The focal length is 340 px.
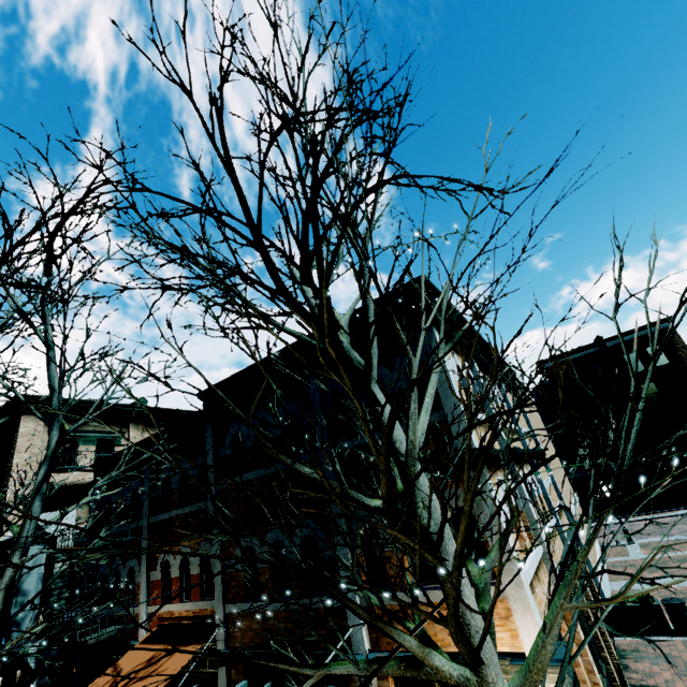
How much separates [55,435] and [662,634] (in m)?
18.9

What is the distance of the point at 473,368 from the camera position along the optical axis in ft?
30.1

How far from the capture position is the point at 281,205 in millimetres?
2369

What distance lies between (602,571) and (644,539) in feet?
95.2

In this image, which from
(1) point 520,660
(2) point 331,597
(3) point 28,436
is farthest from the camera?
(3) point 28,436

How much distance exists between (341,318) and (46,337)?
9.41m

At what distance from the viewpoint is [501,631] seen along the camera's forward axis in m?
5.21

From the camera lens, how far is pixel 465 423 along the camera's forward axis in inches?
240

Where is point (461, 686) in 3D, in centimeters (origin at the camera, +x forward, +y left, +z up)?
(232, -79, -232)

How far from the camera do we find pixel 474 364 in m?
9.25

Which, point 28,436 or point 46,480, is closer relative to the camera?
point 46,480

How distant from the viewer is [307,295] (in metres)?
3.66

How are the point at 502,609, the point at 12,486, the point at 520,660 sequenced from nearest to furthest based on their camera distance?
the point at 520,660 < the point at 502,609 < the point at 12,486

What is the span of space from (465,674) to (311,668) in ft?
3.49

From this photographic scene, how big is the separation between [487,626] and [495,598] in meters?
0.27

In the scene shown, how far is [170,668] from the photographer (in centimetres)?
798

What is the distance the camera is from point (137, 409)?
70.4 ft

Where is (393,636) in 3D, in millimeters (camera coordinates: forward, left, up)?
(2082, -303, -1773)

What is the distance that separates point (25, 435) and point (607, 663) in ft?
79.9

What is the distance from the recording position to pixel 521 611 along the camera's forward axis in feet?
16.5

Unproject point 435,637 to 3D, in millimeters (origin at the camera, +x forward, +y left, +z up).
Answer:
(5691, -1521, -4864)

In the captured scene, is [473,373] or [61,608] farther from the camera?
[61,608]

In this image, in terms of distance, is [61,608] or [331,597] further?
[61,608]
